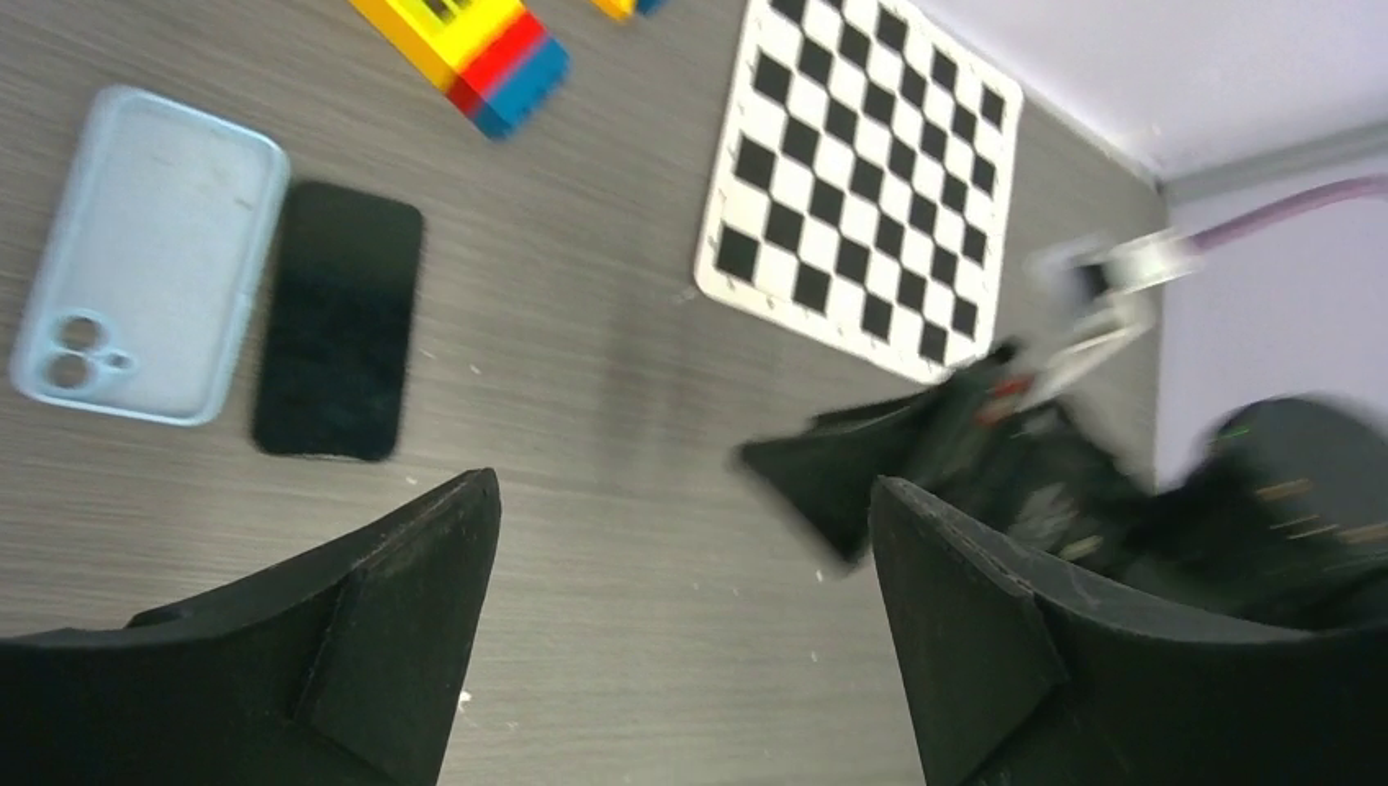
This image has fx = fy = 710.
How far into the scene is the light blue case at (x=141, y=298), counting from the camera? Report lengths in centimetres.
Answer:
Around 33.4 cm.
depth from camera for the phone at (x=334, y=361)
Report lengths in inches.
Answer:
14.8 in.
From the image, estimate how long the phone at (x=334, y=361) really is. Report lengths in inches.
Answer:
Roughly 5.7 in.
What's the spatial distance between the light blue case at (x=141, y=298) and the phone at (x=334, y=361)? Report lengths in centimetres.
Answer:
I'd say 8.8 cm.
